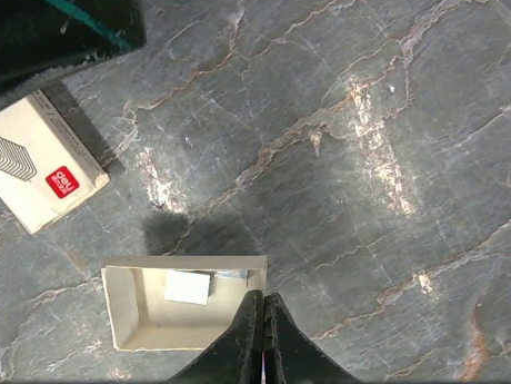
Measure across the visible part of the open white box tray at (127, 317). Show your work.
Actual span ≈ 3.3 cm
Edges: (184, 257), (185, 349)
Apparent span = √((185 − 184)² + (349 − 257)²) = 92 px
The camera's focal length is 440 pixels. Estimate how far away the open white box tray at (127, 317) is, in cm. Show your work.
Distance from the camera = focal length × actual span ÷ apparent span = 440 × 3.3 ÷ 92 = 15.8 cm
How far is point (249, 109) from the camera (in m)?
0.147
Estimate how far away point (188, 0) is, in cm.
13.6
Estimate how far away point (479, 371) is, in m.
0.179
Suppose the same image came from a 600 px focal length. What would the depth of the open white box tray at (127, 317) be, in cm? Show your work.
Distance from the camera = focal length × actual span ÷ apparent span = 600 × 3.3 ÷ 92 = 21.5 cm
